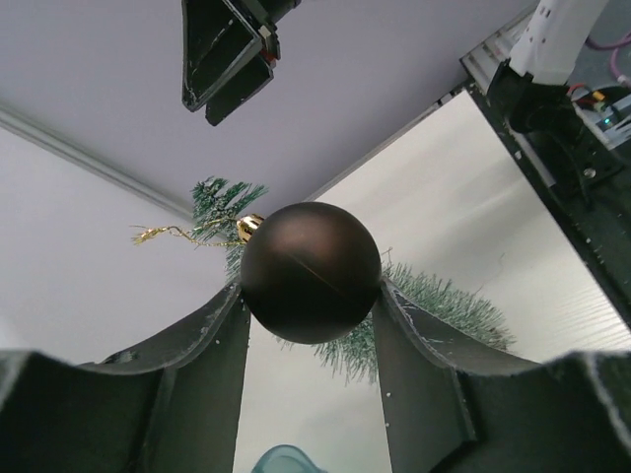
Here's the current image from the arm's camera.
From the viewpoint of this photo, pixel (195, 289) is 0.935 m away.
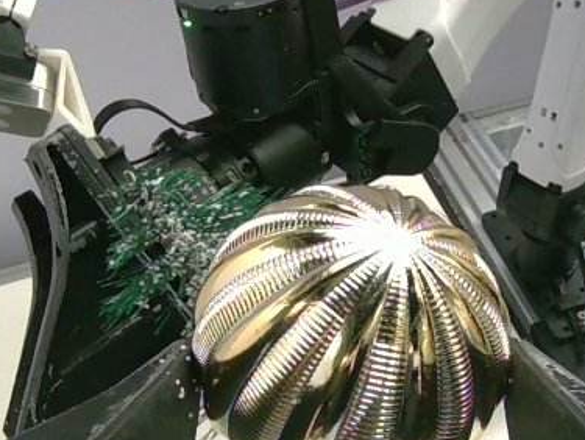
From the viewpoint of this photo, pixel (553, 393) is 0.104 m away.
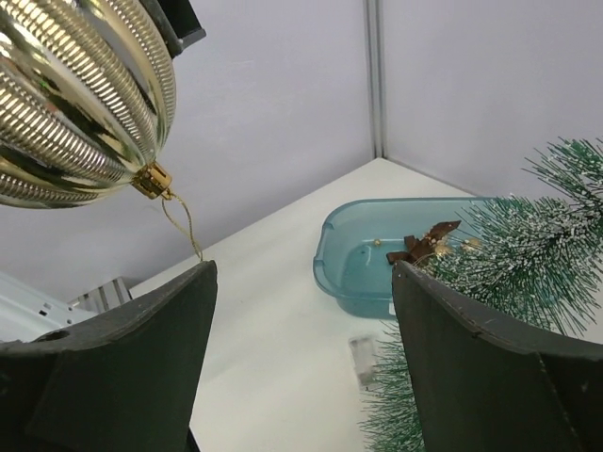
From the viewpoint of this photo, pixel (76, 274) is 0.735 m away.
